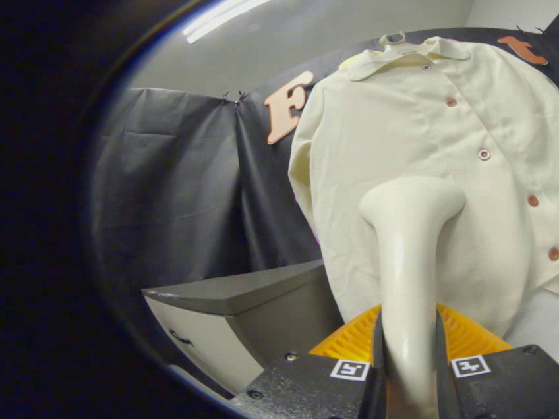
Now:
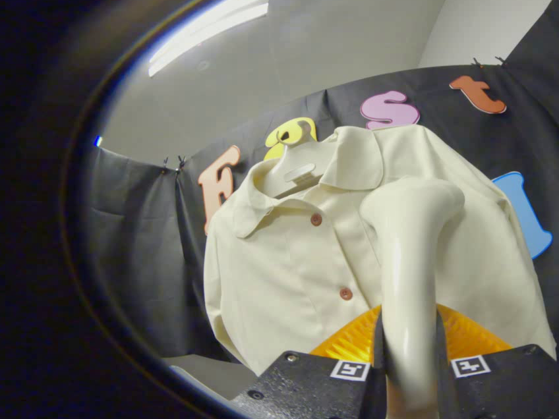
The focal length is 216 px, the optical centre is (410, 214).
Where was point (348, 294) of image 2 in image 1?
[451, 106]
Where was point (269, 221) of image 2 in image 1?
[384, 72]
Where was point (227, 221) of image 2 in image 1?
[336, 80]
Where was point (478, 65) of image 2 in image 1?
[521, 31]
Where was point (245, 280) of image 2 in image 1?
[353, 106]
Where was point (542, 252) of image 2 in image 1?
out of view
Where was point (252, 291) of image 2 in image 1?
[359, 112]
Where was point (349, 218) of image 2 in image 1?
[449, 71]
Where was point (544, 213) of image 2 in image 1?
out of view
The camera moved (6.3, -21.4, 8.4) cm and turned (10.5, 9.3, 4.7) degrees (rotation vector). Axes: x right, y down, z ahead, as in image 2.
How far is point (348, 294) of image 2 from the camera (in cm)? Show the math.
Match in image 1: (451, 106)
Lens distortion: too large to triangulate
Depth ≈ 20.1 cm
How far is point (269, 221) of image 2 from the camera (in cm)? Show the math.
Match in image 1: (384, 72)
Lens distortion: too large to triangulate
Depth ≈ 22.3 cm
